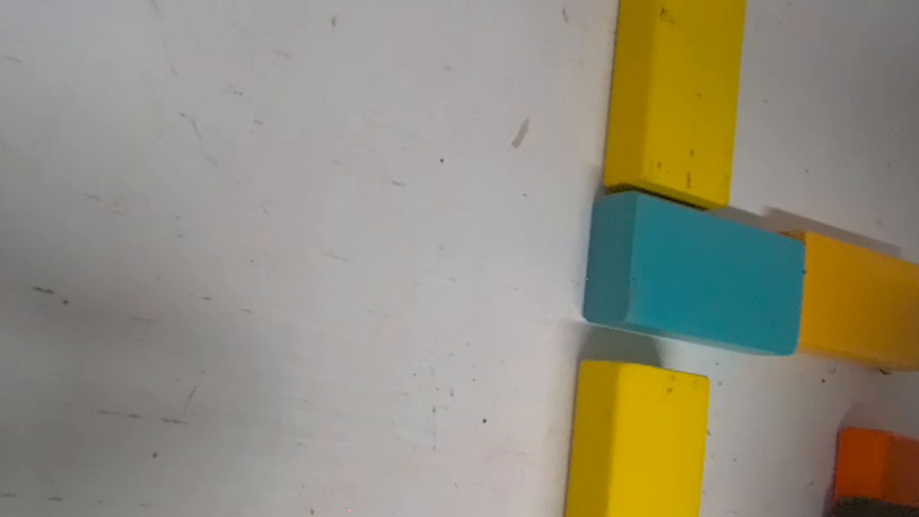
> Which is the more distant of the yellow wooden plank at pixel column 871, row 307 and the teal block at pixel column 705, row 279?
The yellow wooden plank.
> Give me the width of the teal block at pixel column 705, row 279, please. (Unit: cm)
3.0 centimetres.
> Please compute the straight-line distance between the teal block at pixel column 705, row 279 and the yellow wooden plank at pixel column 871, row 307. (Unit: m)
0.066 metres.
